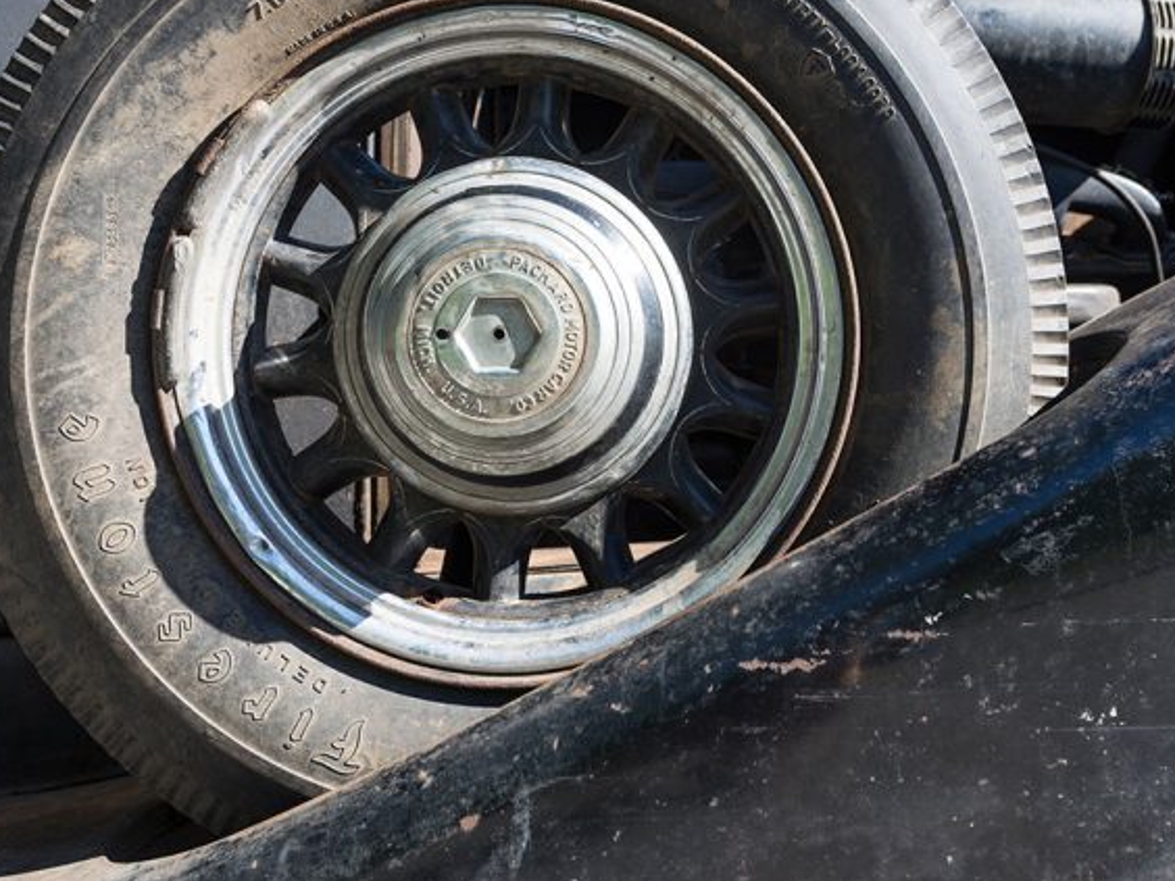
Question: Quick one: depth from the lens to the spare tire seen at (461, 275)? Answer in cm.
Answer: 133.0 cm.

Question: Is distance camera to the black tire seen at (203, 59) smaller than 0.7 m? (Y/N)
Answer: N.

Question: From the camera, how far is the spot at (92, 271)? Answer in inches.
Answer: 52.7 in.

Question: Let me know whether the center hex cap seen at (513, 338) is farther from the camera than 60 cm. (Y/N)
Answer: Y.

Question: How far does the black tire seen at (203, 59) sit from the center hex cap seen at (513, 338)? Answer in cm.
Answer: 28.4 cm.

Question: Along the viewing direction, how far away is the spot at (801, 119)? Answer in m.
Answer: 1.345 m.

